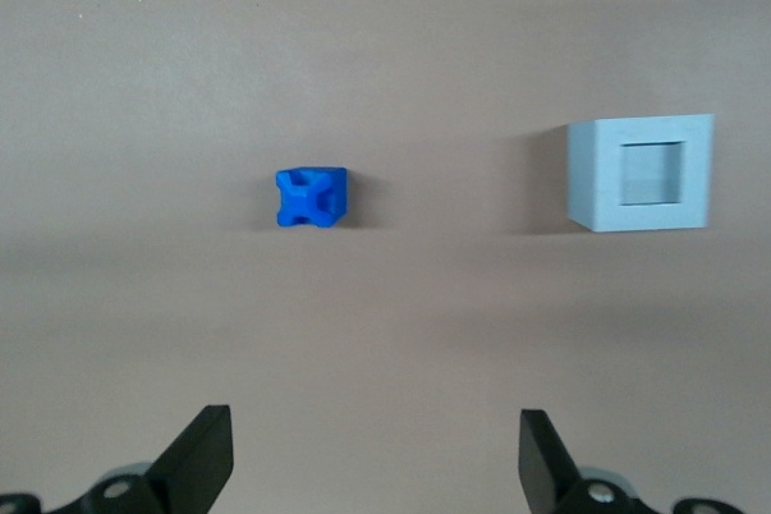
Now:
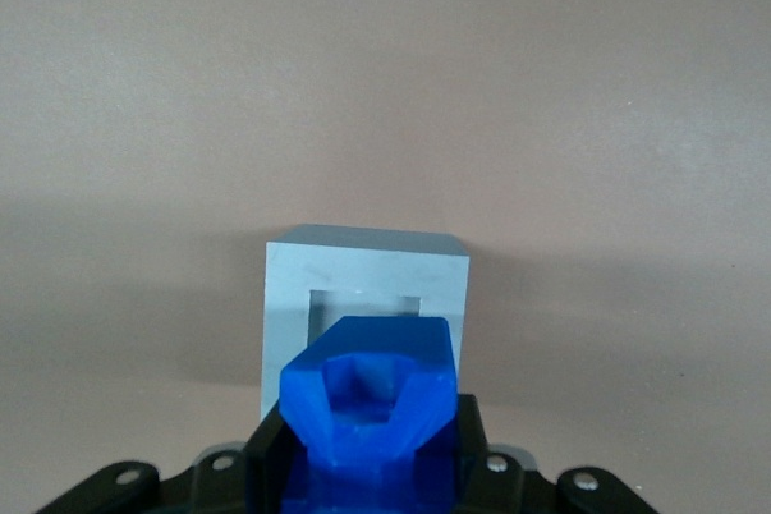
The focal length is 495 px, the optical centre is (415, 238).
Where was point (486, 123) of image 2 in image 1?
[682, 43]
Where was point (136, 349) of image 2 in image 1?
[468, 218]
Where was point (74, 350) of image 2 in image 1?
[430, 223]
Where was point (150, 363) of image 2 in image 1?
[477, 226]
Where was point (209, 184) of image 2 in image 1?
[509, 106]
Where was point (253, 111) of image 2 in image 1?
[534, 56]
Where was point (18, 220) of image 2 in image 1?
[393, 144]
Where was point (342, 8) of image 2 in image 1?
out of view
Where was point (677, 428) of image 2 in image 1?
out of view
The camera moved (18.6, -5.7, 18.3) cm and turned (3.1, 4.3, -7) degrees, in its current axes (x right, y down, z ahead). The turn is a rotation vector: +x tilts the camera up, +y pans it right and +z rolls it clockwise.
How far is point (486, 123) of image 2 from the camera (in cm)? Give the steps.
In image 1: (682, 43)
Lens distortion: small
With the camera's turn undone = (682, 43) rotated by (-3.1, -4.3, 7) degrees = (650, 110)
Disparity in x = 650 - 486 = 164 px
Pixels from centre = 650 - 415 = 235 px
Depth = (focal length * move right - pixels from centre * move ahead) / disparity = (495 * 18.6 - 235 * 18.3) / 164 = (9207 - 4300.5) / 164 = 4906.5 / 164 = 29.9 cm
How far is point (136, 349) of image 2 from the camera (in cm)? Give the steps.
In image 1: (468, 218)
Lens distortion: small
With the camera's turn undone = (468, 218) rotated by (-3.1, -4.3, 7) degrees = (431, 249)
Disparity in x = 431 - 136 = 295 px
Pixels from centre = 431 - 415 = 16 px
Depth = (focal length * move right - pixels from centre * move ahead) / disparity = (495 * 18.6 - 16 * 18.3) / 295 = (9207 - 292.8) / 295 = 8914.2 / 295 = 30.2 cm
